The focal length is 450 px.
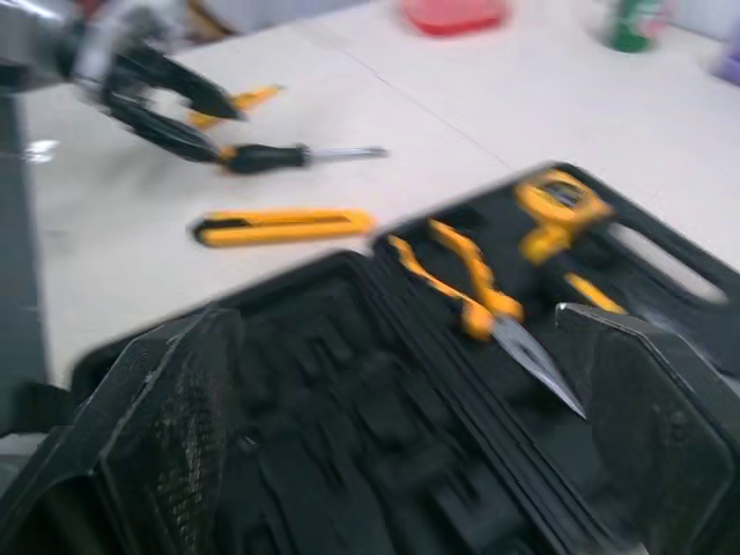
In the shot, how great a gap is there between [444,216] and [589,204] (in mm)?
102

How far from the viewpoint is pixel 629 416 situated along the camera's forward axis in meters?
0.074

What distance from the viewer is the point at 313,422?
0.794 feet

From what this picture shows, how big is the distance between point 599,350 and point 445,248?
234 mm

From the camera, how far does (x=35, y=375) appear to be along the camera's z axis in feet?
0.914

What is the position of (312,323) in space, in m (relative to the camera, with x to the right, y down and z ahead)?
(-0.035, 0.028, 0.280)

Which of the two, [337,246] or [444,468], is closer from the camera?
[444,468]

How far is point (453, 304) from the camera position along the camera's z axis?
0.272 metres

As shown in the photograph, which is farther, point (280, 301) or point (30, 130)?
point (30, 130)

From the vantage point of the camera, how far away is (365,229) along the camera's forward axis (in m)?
0.354

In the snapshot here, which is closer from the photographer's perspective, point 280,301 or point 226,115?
point 280,301

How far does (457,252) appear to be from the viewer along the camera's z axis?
306 mm

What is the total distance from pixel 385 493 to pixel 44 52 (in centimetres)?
38.4

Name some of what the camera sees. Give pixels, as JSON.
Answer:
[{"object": "yellow tester pen", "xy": [243, 103]}]

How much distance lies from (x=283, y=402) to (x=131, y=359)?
0.194 meters

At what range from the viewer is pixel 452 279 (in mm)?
291

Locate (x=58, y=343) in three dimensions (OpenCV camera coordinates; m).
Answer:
(-0.210, 0.045, 0.304)

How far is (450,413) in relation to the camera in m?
0.232
